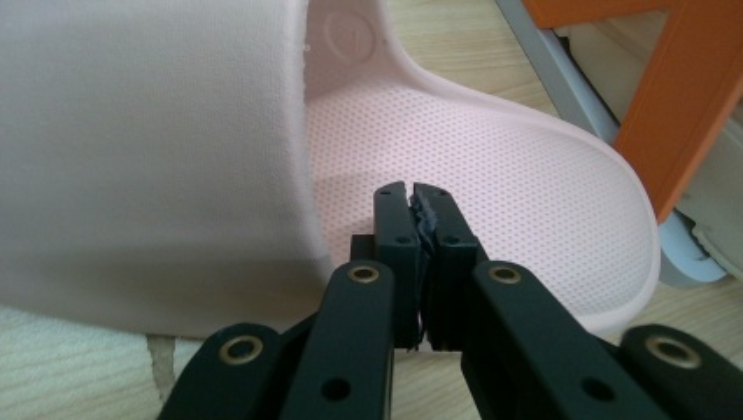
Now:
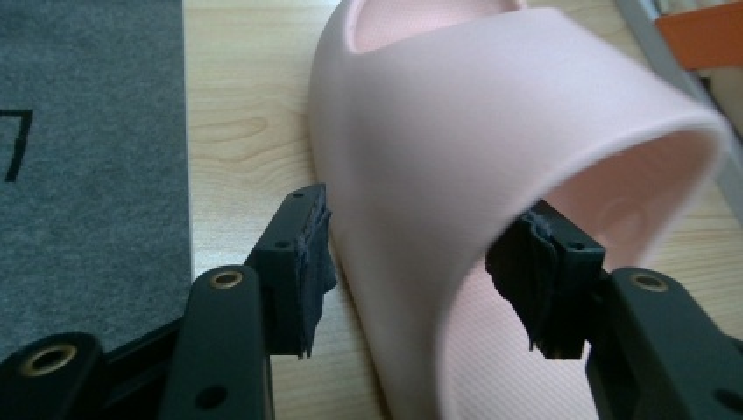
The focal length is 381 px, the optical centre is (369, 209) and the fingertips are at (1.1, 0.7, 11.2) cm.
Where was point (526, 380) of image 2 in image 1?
out of view
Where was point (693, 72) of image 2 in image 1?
[549, 31]
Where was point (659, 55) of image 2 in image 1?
[520, 21]
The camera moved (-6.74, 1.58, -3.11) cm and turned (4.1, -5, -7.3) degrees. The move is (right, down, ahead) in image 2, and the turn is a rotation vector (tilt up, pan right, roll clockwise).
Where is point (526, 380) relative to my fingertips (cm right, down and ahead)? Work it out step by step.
Match in image 1: out of view, so can't triangulate
Depth ≈ 12.1 cm
Right of the camera = (x − centre x) × depth ÷ focal length = (526 − 369) × 12.1 ÷ 381 = 5.0 cm
Down from the camera = (y − centre y) × depth ÷ focal length = (380 − 209) × 12.1 ÷ 381 = 5.4 cm
Offset = (right, down, depth) − fingertips = (5.0, 5.4, 12.1) − (1.1, 0.7, 11.2) = (3.9, 4.7, 0.9) cm
Would closing now pinch that exact spot? no
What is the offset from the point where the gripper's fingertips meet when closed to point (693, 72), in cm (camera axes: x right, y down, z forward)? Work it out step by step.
Match in image 1: (549, 31)
Lens distortion: small
Corrected for the turn = (549, 31) rotated by (-4.1, 5, 7.3) degrees = (606, 82)
Shift in x = 606 − 693 = -87 px
Pixels from centre = 606 − 369 = 237 px
Depth = (focal length × move right − pixels from centre × move ahead) ÷ shift = (381 × (-6.74) − 237 × (-3.11)) ÷ (-87) = (-2567.94 − (-737.07)) ÷ (-87) = -1830.87 ÷ (-87) = 21.0 cm
Right of the camera = (x − centre x) × depth ÷ focal length = (693 − 369) × 21.0 ÷ 381 = 17.9 cm
Down from the camera = (y − centre y) × depth ÷ focal length = (72 − 209) × 21.0 ÷ 381 = -7.6 cm
Offset = (right, down, depth) − fingertips = (17.9, -7.6, 21.0) − (1.1, 0.7, 11.2) = (16.8, -8.3, 9.8) cm
Would closing now pinch that exact spot? no
